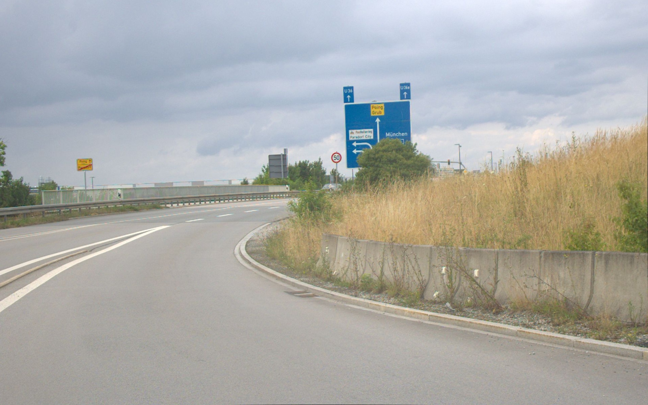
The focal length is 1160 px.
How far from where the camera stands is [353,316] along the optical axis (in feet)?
49.4

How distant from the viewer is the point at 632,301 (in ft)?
40.1

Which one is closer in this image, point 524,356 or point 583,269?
point 524,356

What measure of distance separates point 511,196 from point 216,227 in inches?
961

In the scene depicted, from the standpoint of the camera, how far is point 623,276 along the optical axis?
12345mm

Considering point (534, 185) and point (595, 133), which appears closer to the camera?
point (534, 185)

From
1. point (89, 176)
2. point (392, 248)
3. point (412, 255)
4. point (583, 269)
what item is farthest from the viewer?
point (89, 176)

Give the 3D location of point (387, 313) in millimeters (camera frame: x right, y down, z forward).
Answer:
(872, 1526, 15428)

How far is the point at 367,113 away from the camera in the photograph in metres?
62.2

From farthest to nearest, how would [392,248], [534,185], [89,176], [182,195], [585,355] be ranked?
1. [182,195]
2. [89,176]
3. [534,185]
4. [392,248]
5. [585,355]

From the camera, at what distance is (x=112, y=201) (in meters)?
63.5

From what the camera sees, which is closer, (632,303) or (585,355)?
(585,355)

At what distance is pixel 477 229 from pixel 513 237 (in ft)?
8.45

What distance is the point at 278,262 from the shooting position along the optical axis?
2584cm

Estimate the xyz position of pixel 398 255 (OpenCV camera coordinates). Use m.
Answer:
(1.20, 0.89, 18.05)

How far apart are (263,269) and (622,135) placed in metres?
7.93

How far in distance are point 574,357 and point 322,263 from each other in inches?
503

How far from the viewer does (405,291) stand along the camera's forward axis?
55.9 feet

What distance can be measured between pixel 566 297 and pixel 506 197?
376 inches

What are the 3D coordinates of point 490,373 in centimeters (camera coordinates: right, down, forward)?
(139, 143, 953)

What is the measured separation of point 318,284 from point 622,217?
679 centimetres

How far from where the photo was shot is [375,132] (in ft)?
203

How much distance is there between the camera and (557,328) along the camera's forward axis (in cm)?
1231
